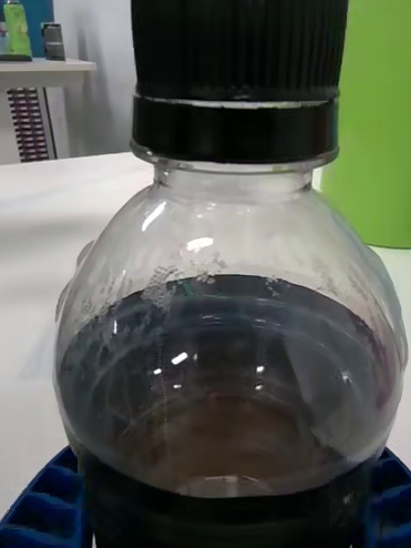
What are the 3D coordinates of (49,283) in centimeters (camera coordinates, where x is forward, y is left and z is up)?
(36.4, 12.9, -0.8)

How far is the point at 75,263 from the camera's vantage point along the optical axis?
0.40 m

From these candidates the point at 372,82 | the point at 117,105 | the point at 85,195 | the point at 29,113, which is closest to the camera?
the point at 372,82

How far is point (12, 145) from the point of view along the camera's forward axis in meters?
1.41

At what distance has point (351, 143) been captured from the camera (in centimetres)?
41.7

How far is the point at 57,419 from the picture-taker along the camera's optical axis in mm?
228

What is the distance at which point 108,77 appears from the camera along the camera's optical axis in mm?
1739

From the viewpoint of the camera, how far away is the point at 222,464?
0.244 ft

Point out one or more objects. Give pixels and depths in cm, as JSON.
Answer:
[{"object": "bottle", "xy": [228, 384], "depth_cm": 7.5}]

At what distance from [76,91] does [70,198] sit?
191.4cm

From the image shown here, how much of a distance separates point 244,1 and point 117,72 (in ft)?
5.68

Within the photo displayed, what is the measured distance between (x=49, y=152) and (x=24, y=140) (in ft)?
0.56

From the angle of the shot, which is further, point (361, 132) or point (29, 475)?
point (361, 132)

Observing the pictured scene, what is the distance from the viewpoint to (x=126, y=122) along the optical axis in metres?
1.65

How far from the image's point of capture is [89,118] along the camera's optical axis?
215.1 cm

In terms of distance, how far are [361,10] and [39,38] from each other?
1543mm

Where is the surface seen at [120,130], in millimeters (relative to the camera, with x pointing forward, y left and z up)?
(1743, 332, 559)
